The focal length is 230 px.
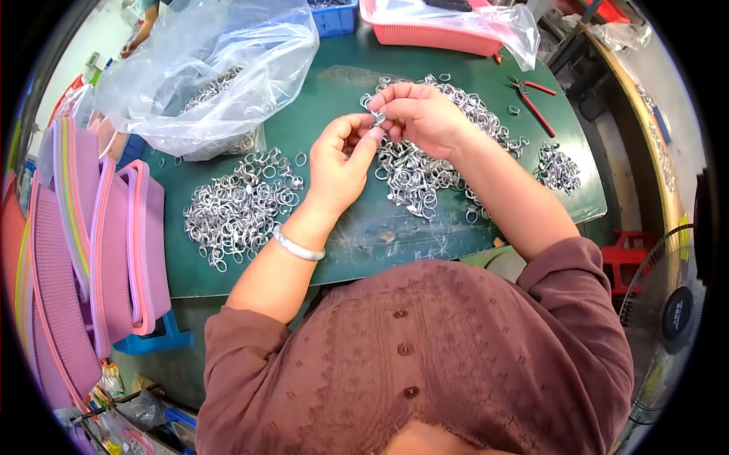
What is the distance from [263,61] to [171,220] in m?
0.331

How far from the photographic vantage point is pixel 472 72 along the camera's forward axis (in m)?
0.334

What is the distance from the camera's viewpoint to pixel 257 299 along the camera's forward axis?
0.251 metres

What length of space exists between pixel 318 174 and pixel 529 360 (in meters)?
0.258

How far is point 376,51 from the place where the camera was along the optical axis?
0.349 m

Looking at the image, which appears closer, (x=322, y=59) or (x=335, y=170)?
(x=335, y=170)

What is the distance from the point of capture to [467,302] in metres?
0.205

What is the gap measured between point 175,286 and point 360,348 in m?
0.359

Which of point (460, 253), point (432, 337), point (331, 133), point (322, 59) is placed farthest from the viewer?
point (322, 59)

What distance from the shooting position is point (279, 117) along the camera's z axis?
1.142 ft

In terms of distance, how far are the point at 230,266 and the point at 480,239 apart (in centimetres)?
37.2

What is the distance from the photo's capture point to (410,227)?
0.307 m

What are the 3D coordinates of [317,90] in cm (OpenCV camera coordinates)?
(-6.8, -23.6, 34.9)

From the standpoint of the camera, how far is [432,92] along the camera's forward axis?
205 millimetres

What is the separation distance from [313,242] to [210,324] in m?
0.166

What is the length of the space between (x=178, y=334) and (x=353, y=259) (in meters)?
1.245

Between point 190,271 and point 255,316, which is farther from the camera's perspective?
point 190,271

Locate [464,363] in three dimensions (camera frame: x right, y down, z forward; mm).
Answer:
(90, 113, 155)

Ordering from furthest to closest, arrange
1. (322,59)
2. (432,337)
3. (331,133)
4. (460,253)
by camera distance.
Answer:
(322,59), (460,253), (331,133), (432,337)

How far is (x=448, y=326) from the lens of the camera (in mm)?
188

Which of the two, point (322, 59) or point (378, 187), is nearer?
point (378, 187)

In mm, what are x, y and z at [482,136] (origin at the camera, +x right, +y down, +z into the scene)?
(129, -93, 200)

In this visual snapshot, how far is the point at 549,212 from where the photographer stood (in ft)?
0.640
